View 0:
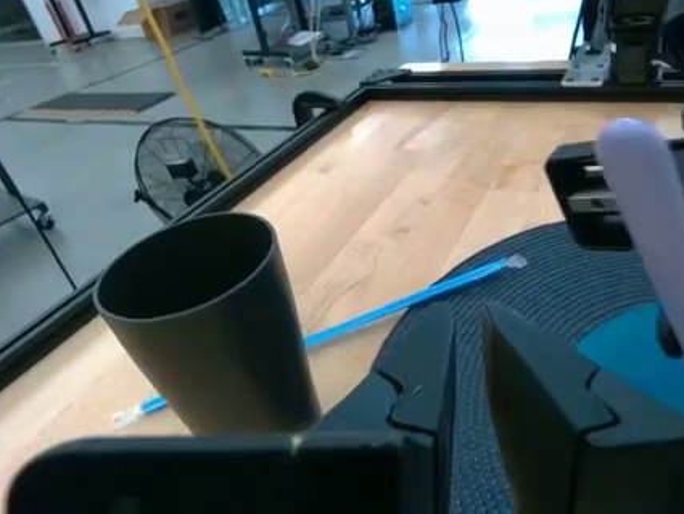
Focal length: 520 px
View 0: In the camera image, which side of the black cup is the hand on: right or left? right
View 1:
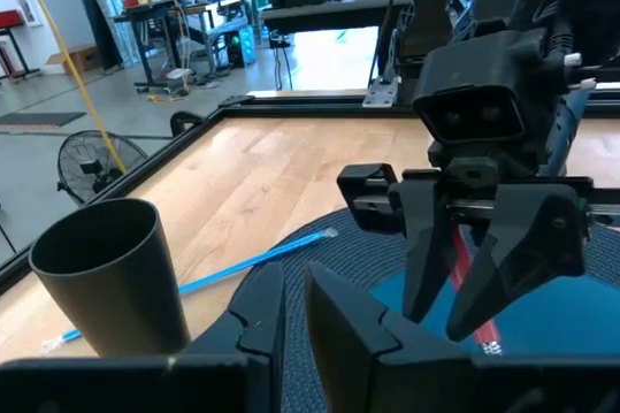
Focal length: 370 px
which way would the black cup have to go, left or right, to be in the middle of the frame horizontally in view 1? right
